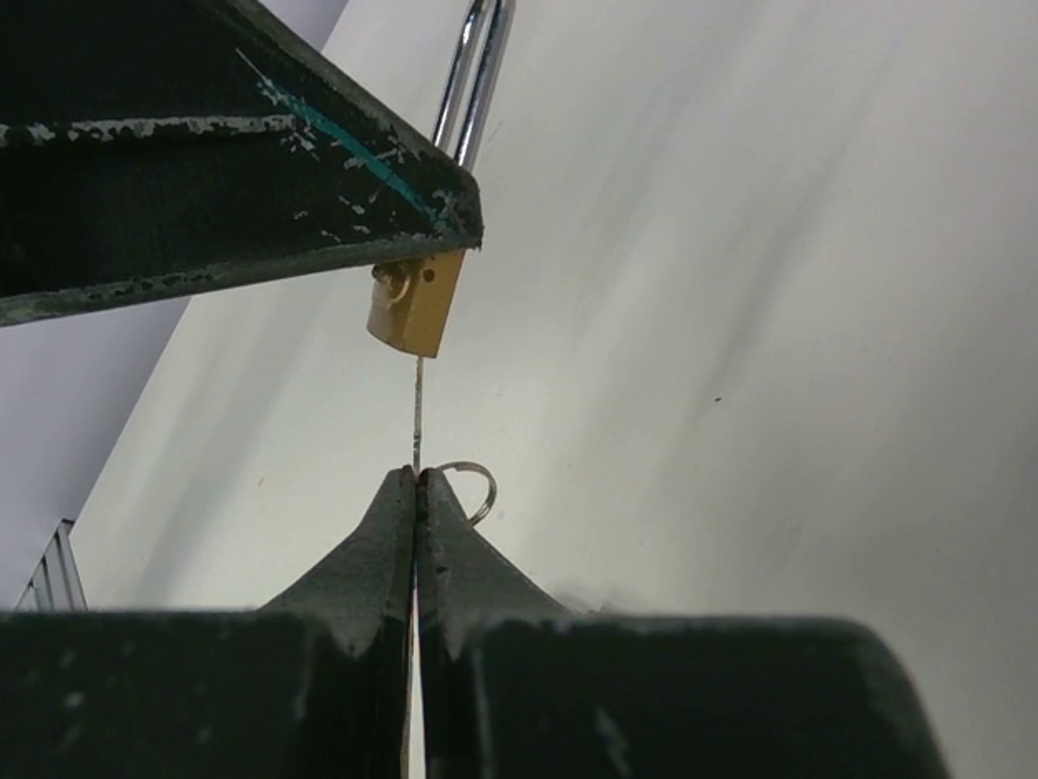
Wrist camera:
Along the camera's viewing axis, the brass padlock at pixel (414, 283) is 13cm out.
